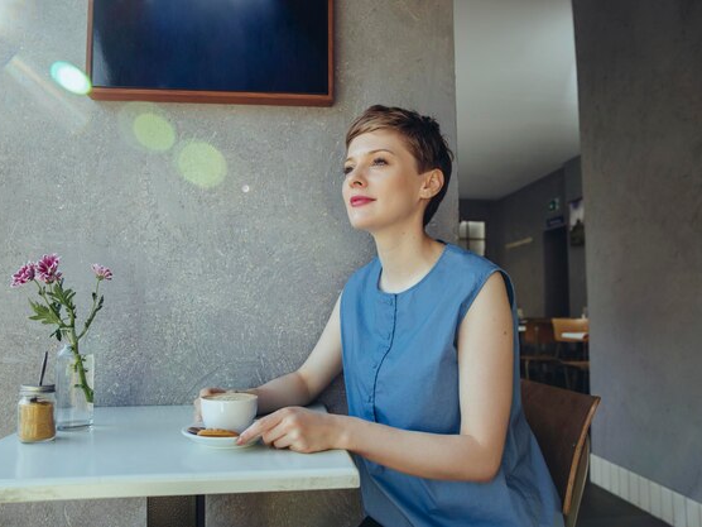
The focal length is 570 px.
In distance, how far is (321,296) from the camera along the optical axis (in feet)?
5.44

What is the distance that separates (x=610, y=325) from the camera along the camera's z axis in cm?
358

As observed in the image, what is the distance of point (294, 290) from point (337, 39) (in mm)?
756

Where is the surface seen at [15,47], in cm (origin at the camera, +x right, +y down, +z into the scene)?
(-95, -61, 161)

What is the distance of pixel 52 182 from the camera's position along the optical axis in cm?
159

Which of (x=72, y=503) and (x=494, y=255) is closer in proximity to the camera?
(x=72, y=503)

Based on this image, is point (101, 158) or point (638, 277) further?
point (638, 277)

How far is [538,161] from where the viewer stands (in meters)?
9.32

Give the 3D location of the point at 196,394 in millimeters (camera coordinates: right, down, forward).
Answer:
(-436, 370, 1604)

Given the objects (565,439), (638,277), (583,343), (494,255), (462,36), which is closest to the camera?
(565,439)

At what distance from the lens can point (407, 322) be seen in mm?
1247

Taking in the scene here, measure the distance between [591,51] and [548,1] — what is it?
59cm

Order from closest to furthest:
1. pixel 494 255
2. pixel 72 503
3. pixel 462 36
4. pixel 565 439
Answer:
1. pixel 565 439
2. pixel 72 503
3. pixel 462 36
4. pixel 494 255

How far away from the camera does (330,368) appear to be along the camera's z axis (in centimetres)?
153

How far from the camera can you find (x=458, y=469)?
3.28 feet

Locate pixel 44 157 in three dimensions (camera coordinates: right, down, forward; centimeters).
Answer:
(-86, -30, 160)

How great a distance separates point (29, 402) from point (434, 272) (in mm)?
838

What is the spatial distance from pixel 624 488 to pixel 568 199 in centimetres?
695

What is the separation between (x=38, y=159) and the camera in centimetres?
159

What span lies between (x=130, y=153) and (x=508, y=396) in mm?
1212

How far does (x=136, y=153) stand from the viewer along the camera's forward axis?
1.62 m

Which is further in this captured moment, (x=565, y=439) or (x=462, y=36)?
(x=462, y=36)

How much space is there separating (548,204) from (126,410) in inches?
391
